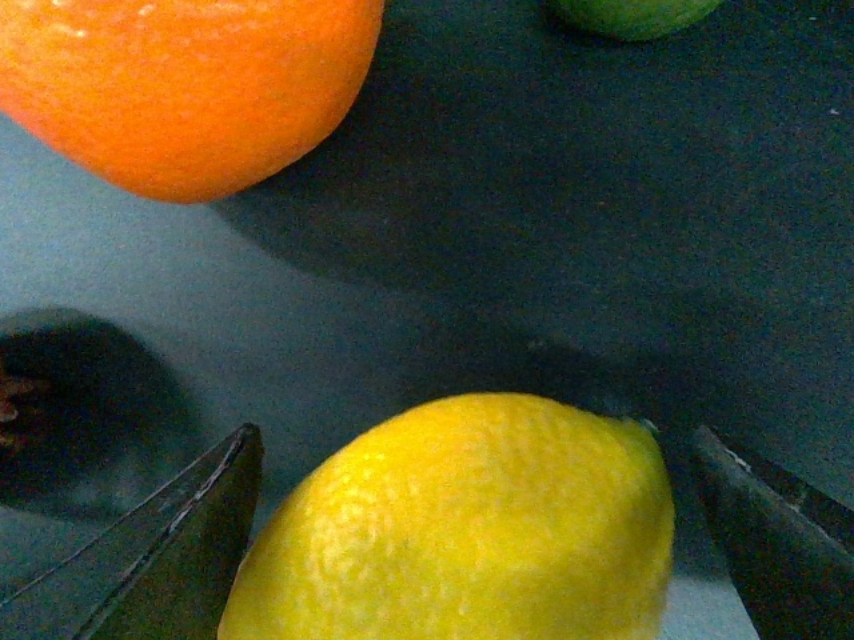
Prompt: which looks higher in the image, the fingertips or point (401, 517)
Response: the fingertips

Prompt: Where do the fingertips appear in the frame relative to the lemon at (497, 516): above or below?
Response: above

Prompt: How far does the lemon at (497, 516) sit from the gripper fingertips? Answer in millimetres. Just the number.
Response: 26

